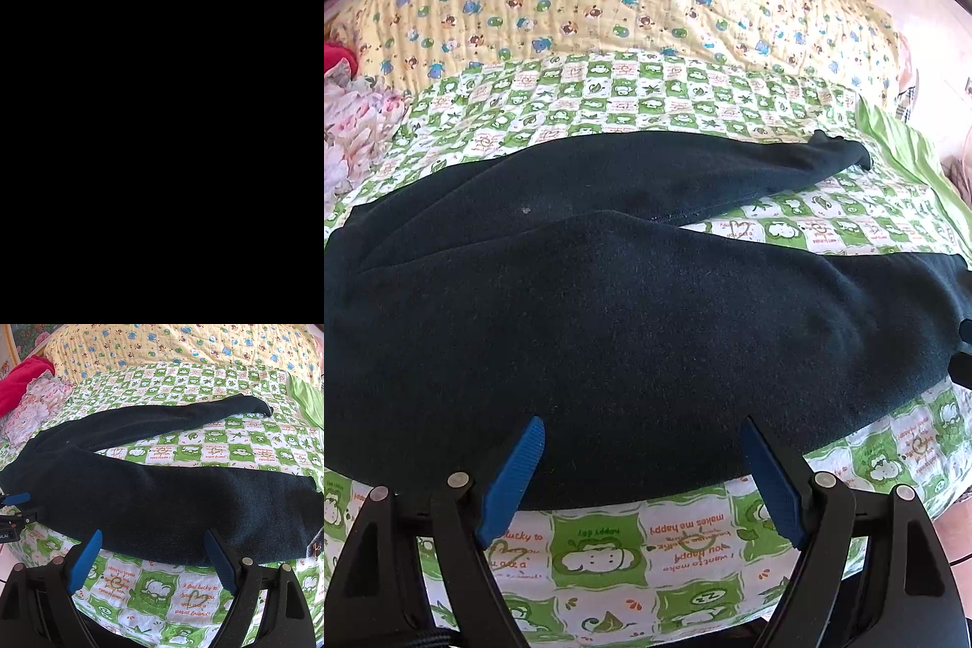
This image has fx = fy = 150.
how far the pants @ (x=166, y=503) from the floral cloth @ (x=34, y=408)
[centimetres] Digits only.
72.5

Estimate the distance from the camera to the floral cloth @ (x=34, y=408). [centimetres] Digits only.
43.3

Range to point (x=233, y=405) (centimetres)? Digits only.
24.8

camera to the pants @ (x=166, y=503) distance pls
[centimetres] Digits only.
16.6

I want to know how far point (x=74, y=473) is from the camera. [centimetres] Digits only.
22.4

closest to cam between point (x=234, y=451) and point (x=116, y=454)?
point (x=234, y=451)

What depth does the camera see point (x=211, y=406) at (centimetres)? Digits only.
25.9

